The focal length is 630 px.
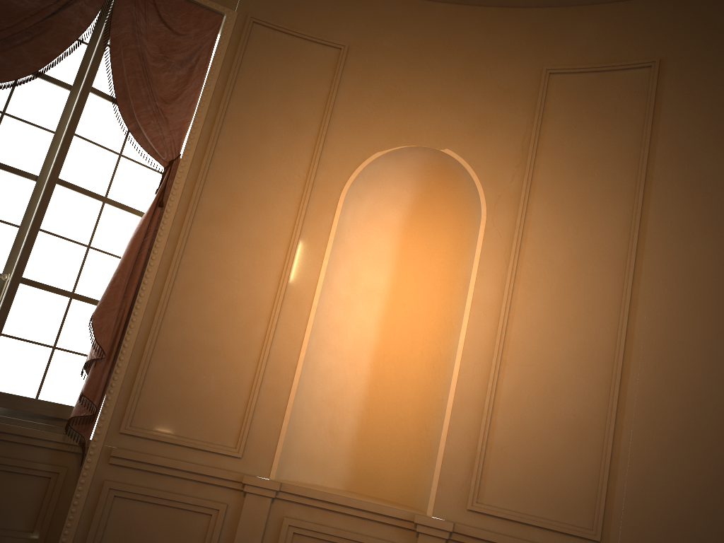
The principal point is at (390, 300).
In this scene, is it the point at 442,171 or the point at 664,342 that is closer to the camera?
the point at 664,342

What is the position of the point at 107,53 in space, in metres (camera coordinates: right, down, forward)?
(-1.78, -1.55, 3.92)

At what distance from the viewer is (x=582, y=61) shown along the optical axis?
403 centimetres

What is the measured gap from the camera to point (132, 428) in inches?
140

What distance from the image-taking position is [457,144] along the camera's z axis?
410cm

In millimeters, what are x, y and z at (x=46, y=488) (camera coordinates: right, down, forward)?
(-1982, 1080, 3606)

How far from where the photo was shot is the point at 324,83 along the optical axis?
424 centimetres

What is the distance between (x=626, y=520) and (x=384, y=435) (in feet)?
5.20

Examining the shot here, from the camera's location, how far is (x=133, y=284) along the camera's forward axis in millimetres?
3664

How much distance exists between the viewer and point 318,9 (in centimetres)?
434

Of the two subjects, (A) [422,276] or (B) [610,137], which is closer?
(B) [610,137]

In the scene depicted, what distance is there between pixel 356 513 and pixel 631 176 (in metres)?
2.51

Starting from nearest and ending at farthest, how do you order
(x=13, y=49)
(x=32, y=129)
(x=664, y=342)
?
1. (x=664, y=342)
2. (x=13, y=49)
3. (x=32, y=129)

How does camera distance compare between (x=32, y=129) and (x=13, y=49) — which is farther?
(x=32, y=129)

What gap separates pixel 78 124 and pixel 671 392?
370 centimetres

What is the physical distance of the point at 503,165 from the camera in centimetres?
399

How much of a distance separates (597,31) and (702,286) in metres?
1.87

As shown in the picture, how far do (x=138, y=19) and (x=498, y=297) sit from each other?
2.85 meters

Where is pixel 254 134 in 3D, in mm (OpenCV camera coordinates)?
(-890, -1078, 4079)

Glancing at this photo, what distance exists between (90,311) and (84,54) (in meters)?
1.62

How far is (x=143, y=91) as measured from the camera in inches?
153

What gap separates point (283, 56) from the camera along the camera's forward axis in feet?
13.9

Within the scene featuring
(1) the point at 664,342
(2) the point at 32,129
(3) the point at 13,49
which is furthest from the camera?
(2) the point at 32,129
